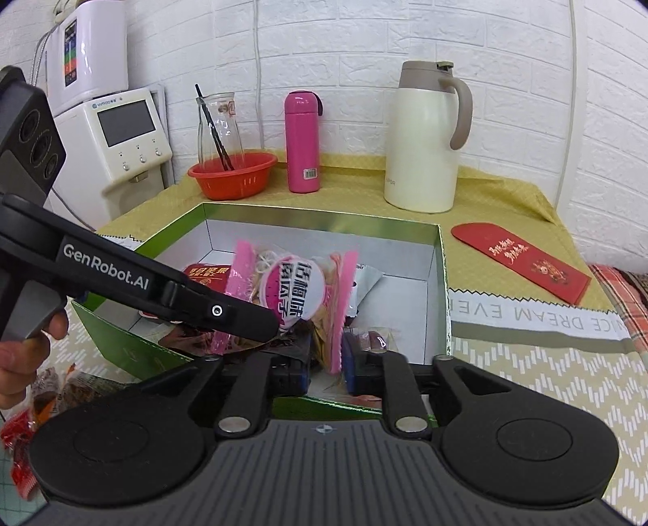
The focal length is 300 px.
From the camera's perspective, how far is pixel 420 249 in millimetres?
299

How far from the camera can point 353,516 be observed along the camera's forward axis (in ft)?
0.105

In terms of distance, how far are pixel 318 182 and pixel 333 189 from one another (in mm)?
32

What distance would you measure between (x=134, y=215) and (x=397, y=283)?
0.528 metres

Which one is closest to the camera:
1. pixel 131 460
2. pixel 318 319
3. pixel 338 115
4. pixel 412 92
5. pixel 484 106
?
pixel 131 460

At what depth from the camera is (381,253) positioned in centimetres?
31.4

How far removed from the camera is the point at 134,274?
9.0cm

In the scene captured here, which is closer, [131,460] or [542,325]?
[131,460]

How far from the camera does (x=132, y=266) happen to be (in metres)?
0.089

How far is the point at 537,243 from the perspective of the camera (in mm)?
395

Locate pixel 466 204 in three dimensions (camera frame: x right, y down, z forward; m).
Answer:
(0.270, -0.112, 0.526)

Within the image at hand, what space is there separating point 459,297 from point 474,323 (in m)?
0.042

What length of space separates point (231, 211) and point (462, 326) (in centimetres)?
28.2

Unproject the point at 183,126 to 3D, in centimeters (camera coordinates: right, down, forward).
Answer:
(-37.2, -35.9, 67.5)

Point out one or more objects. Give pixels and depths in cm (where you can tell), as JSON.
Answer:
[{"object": "tablecloth", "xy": [539, 314], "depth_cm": 26.1}, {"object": "pink packet", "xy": [296, 283], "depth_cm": 16.2}, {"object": "green-rimmed box", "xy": [439, 259]}]

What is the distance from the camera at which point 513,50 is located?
38.3 cm

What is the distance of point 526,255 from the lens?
36.3 centimetres

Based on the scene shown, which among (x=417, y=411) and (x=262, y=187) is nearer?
(x=417, y=411)
